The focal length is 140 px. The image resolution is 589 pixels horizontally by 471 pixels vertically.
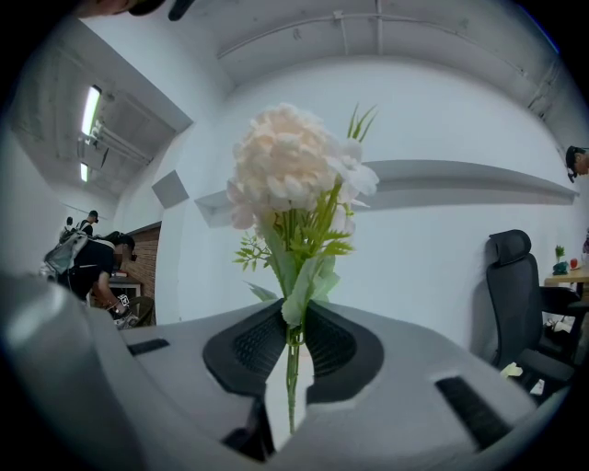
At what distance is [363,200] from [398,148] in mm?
283

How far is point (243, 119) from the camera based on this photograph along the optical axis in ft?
2.764

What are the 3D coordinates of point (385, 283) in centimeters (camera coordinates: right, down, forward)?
(38.0, 22.0, 51.3)

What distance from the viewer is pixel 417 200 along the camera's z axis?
0.541 metres

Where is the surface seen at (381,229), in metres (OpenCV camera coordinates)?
(0.386, -0.013, 0.570)

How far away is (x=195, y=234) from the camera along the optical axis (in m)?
0.773

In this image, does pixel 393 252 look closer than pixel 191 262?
Yes

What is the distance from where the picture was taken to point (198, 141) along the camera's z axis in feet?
2.570

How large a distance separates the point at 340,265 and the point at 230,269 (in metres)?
0.605

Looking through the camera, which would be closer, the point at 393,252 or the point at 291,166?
the point at 291,166

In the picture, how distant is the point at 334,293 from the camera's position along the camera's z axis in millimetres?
566

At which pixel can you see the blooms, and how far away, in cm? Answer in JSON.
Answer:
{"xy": [292, 165], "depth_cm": 8.2}

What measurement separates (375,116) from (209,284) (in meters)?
1.375

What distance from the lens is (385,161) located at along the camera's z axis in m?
0.480

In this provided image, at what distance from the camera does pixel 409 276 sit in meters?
0.485

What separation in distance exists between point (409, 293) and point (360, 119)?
0.862 metres

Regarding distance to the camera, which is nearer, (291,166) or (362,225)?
(291,166)

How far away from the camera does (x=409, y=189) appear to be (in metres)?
0.565

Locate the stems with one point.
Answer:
(292, 355)
